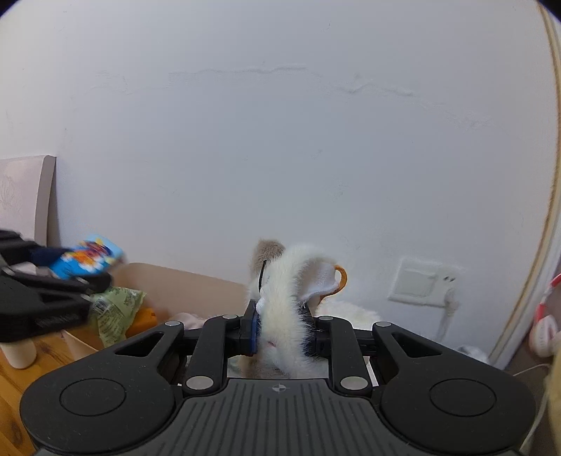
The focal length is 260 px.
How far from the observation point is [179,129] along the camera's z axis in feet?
1.287

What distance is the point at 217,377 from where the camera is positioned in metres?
0.059

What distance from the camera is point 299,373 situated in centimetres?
10.1

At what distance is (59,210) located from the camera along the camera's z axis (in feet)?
1.521

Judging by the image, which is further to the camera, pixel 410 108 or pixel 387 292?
pixel 387 292

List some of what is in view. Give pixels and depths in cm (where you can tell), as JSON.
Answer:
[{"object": "green snack bag", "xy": [115, 309], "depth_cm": 26.6}, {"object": "white plush toy", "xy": [291, 291]}, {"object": "socket", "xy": [420, 284], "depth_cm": 44.2}, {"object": "beige bin", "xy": [189, 284], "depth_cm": 38.7}]

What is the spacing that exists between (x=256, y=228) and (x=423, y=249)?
30.4 cm

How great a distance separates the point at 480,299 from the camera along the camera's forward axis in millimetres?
446

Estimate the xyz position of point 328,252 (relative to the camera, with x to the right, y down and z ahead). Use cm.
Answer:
(8.1, 1.2, 44.2)

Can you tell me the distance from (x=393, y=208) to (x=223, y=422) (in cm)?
42.7

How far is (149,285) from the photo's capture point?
39.2cm

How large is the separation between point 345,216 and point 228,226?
7.77 inches

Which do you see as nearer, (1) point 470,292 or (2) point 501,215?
(2) point 501,215

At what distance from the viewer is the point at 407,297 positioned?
0.454 m

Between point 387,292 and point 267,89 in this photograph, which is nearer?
point 267,89

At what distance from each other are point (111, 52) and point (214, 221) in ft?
1.432

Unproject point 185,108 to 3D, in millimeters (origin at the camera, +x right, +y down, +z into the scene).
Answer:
(-162, -232, 379)

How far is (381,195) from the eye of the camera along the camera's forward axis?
402 millimetres
